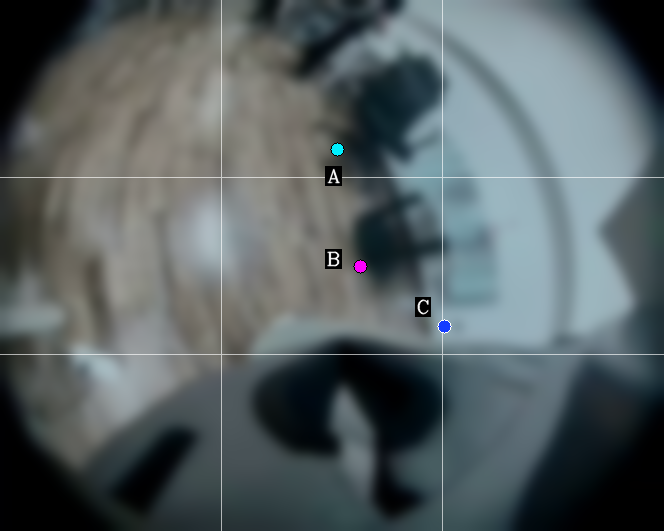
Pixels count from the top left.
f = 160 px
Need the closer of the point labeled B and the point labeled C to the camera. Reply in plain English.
It looks like the point labeled B is nearer.
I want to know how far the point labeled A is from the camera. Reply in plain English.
The camera is 117 cm from the point labeled A.
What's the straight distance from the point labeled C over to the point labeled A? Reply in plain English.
Around 199 cm.
